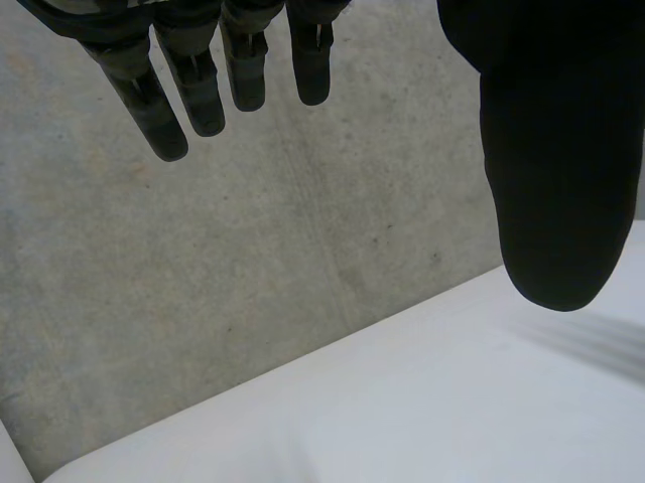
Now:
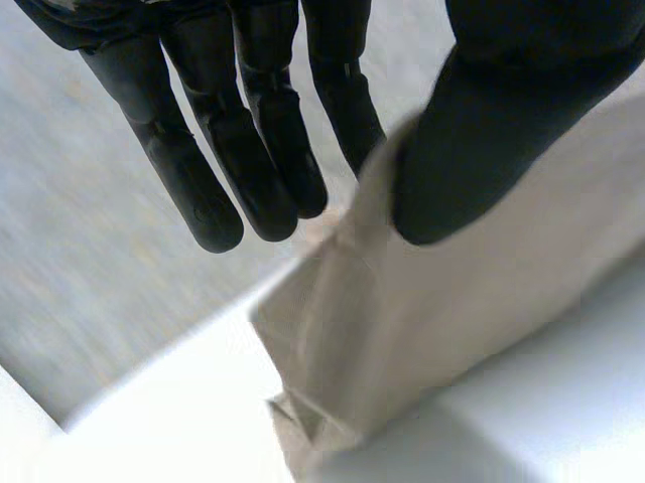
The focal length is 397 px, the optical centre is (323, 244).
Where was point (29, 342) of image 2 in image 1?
[30, 392]
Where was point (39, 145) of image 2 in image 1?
[92, 213]
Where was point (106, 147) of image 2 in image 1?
[150, 225]
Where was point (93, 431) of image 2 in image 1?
out of view
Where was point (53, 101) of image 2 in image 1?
[115, 177]
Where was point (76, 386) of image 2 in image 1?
[61, 442]
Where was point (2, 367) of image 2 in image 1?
out of view
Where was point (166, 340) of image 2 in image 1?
[159, 411]
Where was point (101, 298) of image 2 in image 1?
[108, 361]
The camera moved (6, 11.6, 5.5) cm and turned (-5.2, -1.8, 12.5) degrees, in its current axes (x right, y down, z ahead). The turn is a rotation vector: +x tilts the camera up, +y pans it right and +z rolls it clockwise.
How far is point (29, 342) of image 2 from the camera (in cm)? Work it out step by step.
In image 1: (30, 392)
Lens distortion: small
Corrected for the turn = (30, 392) rotated by (5.2, 1.8, -12.5) degrees = (91, 404)
Shift in x = 91 - 29 = 62 px
Pixels from centre = 91 - 323 = -232 px
Depth = (focal length * move right - pixels from centre * move ahead) / shift = (397 * 6 - (-232) * 5.5) / 62 = (2382 - (-1276)) / 62 = 3658 / 62 = 59.0 cm
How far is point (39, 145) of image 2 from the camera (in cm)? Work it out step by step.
In image 1: (92, 213)
Lens distortion: small
Corrected for the turn = (92, 213) rotated by (5.2, 1.8, -12.5) degrees = (102, 227)
Shift in y = 227 - 145 = 82 px
Pixels from centre = 227 - 244 = -17 px
Depth = (focal length * move down - pixels from centre * move ahead) / shift = (397 * 11.6 - (-17) * 5.5) / 82 = (4605.2 - (-93.5)) / 82 = 4698.7 / 82 = 57.3 cm
